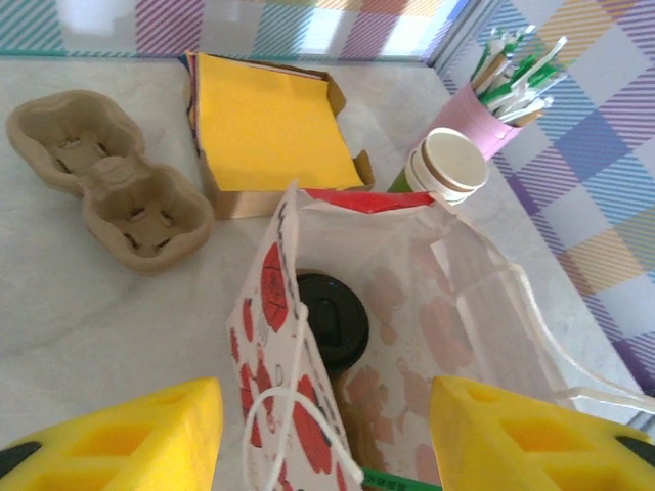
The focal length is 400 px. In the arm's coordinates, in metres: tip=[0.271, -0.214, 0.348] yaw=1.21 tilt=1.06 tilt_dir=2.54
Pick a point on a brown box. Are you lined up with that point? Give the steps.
Brown box: at (230, 204)
Where the gripper would land, going straight down: (178, 469)
Error right in the image ≈ 0.007 m
Error up in the image ≈ 0.265 m
Image right, in the arm's axes = (cos(yaw), sin(yaw)) = (cos(1.21), sin(1.21)) = (0.353, 0.936)
Image up, in the arm's axes = (-sin(yaw), cos(yaw)) = (-0.936, 0.353)
Move = error right * image right + error up * image up = 0.007 * (0.353, 0.936) + 0.265 * (-0.936, 0.353) = (-0.246, 0.100) m
Goal = tip + move = (0.271, -0.214) + (-0.246, 0.100) = (0.025, -0.114) m
Length of the move = sqrt((-0.246)^2 + 0.100^2) = 0.266 m
Lined up (within 0.02 m)? 0.266 >= 0.02, so no
